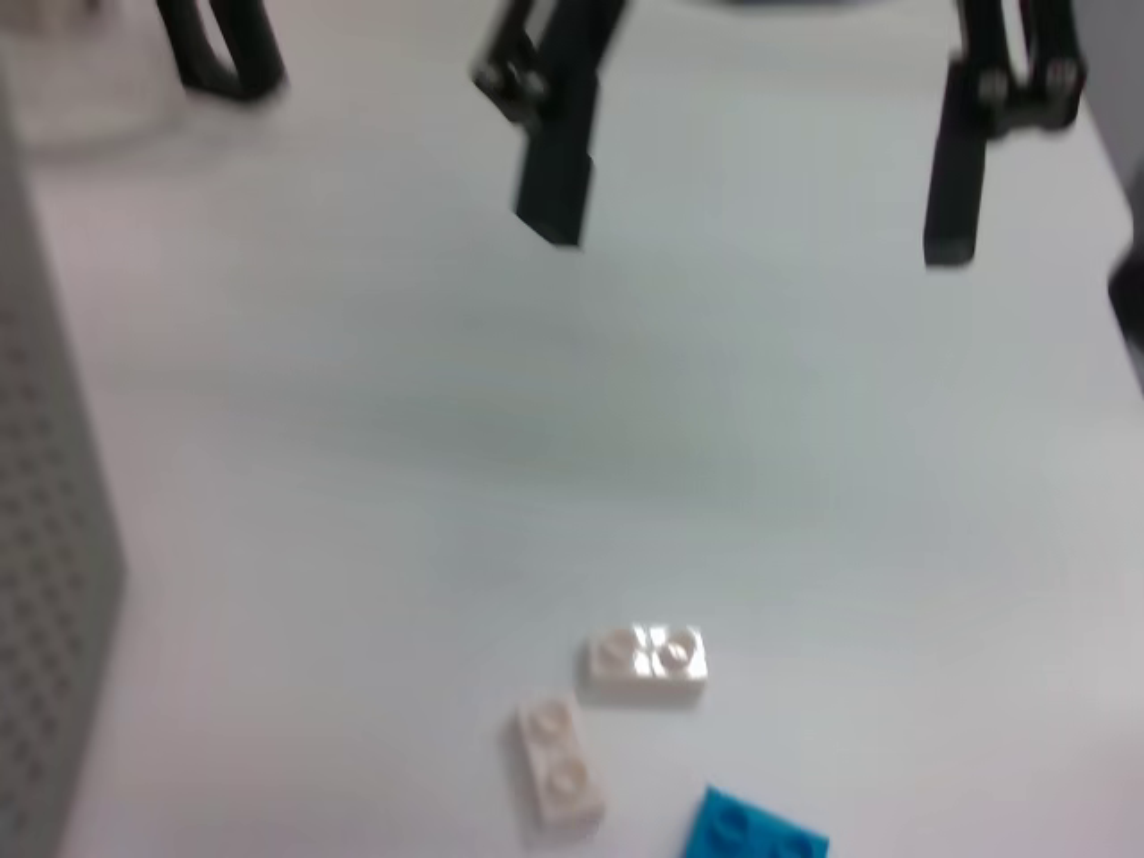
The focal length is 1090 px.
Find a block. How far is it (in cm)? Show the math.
Position in the image: (565, 782)
Edge pixels: (547, 700), (575, 824)
Span in the image = sqrt((575 - 547)^2 + (824 - 700)^2) = 127 px
Real span: about 3.0 cm
Distance = focal length * real span / span in the image = 1090 * 3.0 / 127 = 25.7 cm
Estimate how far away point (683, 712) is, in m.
0.290
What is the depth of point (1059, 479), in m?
0.357
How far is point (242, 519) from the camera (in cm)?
31.8
